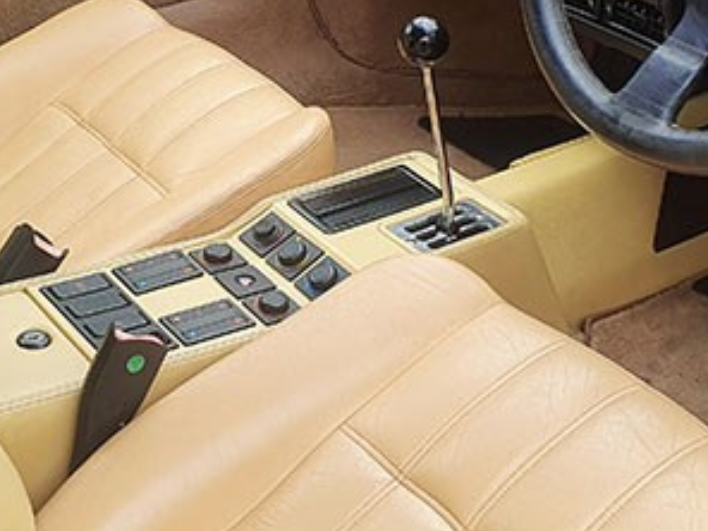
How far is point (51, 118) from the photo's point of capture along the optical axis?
1757mm

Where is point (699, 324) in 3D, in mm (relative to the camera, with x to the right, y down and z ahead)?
(479, 82, 2023)

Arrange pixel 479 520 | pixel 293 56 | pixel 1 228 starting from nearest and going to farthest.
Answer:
pixel 479 520 → pixel 1 228 → pixel 293 56

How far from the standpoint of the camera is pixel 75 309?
1319 mm

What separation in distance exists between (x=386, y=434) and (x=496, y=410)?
0.09 metres

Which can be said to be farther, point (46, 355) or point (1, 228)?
point (1, 228)

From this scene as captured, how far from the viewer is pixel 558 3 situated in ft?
4.57

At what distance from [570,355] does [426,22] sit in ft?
1.37

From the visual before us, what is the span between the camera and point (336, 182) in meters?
1.59

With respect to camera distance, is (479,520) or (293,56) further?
(293,56)

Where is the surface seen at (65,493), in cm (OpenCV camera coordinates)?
(-24, 19, 118)

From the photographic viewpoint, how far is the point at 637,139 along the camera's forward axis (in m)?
1.29

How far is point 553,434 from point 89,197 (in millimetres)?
695

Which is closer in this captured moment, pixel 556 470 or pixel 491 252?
pixel 556 470

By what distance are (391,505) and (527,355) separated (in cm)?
19

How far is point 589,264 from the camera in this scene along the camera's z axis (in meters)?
1.79

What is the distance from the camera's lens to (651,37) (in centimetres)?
171

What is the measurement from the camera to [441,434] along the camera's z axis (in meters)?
1.20

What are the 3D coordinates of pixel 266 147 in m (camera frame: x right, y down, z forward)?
(-0.10, -0.13, 1.63)

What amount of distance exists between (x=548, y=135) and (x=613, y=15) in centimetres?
73

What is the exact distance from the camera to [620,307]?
194 centimetres

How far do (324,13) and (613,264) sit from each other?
0.92 m

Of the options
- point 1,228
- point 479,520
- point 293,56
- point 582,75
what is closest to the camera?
point 479,520
